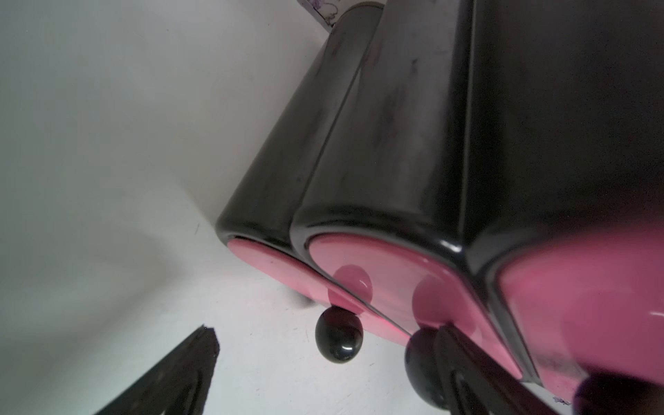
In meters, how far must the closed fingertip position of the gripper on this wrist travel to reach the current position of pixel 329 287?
0.018

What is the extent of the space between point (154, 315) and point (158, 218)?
1.66 inches

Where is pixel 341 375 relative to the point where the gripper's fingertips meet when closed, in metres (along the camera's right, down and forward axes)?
(0.011, 0.083, 0.099)

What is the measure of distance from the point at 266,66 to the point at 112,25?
83 mm

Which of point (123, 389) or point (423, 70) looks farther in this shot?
point (123, 389)

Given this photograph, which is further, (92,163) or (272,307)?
(272,307)

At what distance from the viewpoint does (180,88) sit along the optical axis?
124 mm

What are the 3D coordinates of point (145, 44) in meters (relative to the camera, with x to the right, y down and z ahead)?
(-0.090, -0.074, 0.114)

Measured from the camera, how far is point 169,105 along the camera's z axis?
11.9 cm

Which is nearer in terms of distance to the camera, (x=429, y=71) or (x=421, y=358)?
(x=429, y=71)

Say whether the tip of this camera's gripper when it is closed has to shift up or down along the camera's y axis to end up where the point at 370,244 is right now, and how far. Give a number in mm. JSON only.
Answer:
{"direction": "up", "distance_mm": 41}

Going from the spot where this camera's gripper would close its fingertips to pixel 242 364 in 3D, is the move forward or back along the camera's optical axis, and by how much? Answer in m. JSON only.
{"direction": "forward", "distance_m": 0.040}

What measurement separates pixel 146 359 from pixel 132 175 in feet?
0.255

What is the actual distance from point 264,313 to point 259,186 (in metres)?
0.088

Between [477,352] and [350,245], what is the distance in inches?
2.30

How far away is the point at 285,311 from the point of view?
0.159 meters

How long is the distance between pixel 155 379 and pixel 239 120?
126 mm

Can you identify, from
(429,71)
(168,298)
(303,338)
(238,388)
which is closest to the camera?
(429,71)

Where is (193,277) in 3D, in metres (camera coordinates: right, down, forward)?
(-0.070, 0.035, 0.120)

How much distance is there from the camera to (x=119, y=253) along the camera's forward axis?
0.329 feet

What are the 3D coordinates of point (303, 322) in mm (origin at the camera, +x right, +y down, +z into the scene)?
(-18, 80, 170)

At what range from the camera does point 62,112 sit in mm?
92

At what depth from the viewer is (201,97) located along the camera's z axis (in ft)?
0.431

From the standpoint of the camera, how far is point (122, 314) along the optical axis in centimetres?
9.9

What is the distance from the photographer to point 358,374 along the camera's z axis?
21.1 cm

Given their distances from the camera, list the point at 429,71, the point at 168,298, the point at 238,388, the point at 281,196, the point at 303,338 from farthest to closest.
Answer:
the point at 303,338
the point at 238,388
the point at 168,298
the point at 281,196
the point at 429,71

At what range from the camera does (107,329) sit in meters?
0.096
